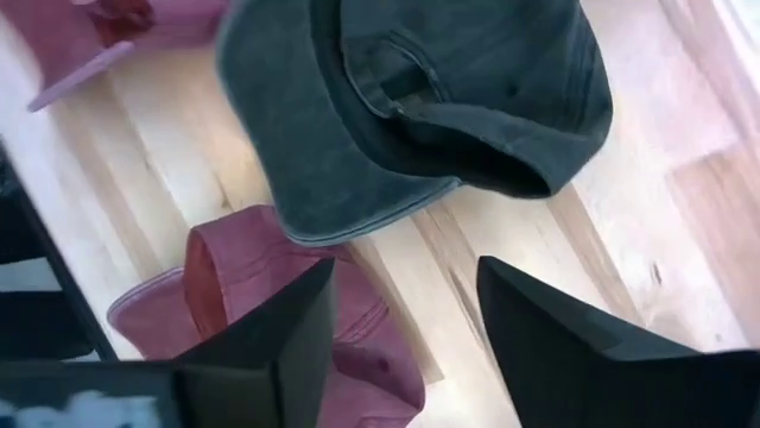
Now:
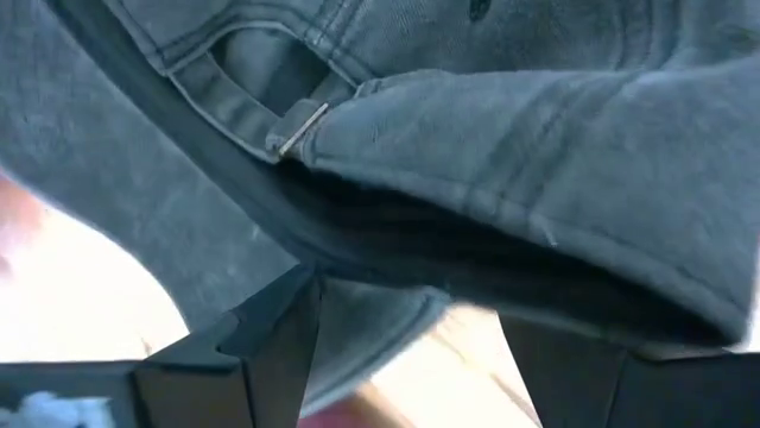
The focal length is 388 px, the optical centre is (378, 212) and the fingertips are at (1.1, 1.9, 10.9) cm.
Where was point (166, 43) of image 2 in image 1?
[353, 36]
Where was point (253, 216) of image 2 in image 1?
[353, 137]
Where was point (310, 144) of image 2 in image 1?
[418, 113]
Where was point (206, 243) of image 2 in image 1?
[312, 145]
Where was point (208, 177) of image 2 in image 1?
[336, 111]
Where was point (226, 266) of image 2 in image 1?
[321, 163]
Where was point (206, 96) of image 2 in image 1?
[357, 71]
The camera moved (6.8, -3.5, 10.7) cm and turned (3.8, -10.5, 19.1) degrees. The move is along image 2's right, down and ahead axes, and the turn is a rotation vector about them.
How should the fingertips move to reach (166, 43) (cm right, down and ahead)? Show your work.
Match in image 1: (353, 36)
Lens distortion: small
Corrected for the turn = (353, 36) rotated by (-3.8, 10.5, -19.1) degrees = (372, 73)
Parallax in x = 372 - 166 = 206 px
Pixels from centre = 372 - 378 = -6 px
Depth = (focal length × move right - pixels from centre × move ahead) / parallax = (388 × 6.8 - (-6) × 10.7) / 206 = (2638.4 - (-64.2)) / 206 = 2702.6 / 206 = 13.1 cm
Right of the camera = (x - centre x) × depth / focal length = (166 - 378) × 13.1 / 388 = -7.2 cm
Down from the camera = (y - centre y) × depth / focal length = (43 - 212) × 13.1 / 388 = -5.7 cm
From the fingertips = (right, down, depth) - fingertips = (-7.2, -5.7, 13.1) - (1.1, 1.9, 10.9) = (-8.3, -7.6, 2.2) cm
Between the fingers? no
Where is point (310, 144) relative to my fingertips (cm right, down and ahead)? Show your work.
Match in image 1: (418, 113)
Lens distortion: small
Corrected for the turn = (418, 113) rotated by (-3.8, 10.5, -19.1) degrees = (458, 118)
Parallax in x = 458 - 310 = 148 px
Pixels from centre = 458 - 378 = 80 px
Depth = (focal length × move right - pixels from centre × move ahead) / parallax = (388 × 6.8 - 80 × 10.7) / 148 = (2638.4 - 856) / 148 = 1782.4 / 148 = 12.0 cm
Right of the camera = (x - centre x) × depth / focal length = (310 - 378) × 12.0 / 388 = -2.1 cm
Down from the camera = (y - centre y) × depth / focal length = (144 - 212) × 12.0 / 388 = -2.1 cm
From the fingertips = (right, down, depth) - fingertips = (-2.1, -2.1, 12.0) - (1.1, 1.9, 10.9) = (-3.2, -4.0, 1.1) cm
Between the fingers? no
